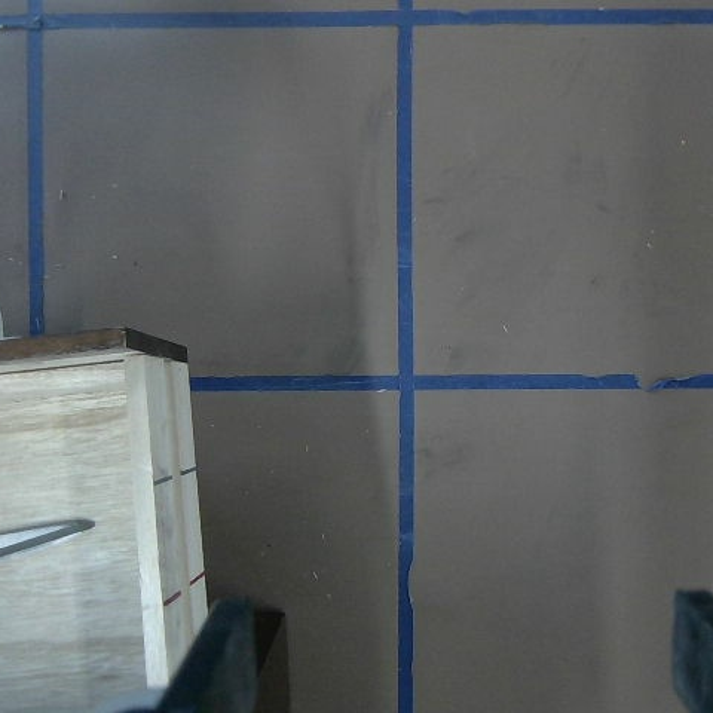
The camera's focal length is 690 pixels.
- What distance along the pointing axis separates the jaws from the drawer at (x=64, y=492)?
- 17.8 centimeters forward.
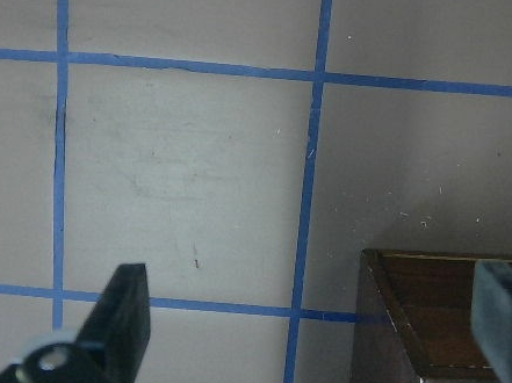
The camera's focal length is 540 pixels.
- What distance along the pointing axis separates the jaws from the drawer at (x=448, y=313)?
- 22.3 centimeters forward.
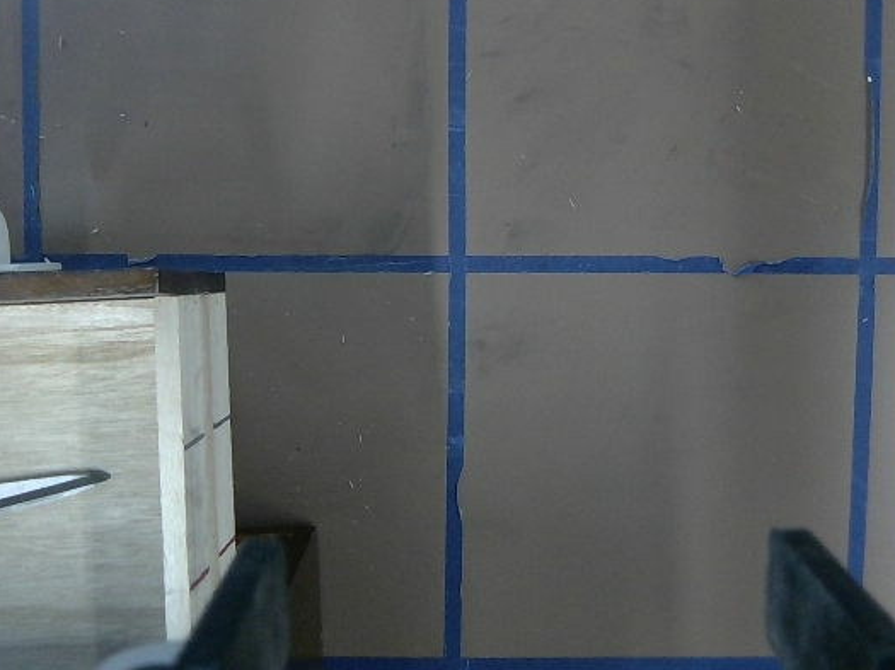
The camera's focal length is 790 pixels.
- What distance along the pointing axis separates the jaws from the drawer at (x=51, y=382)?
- 17.8 centimeters forward.
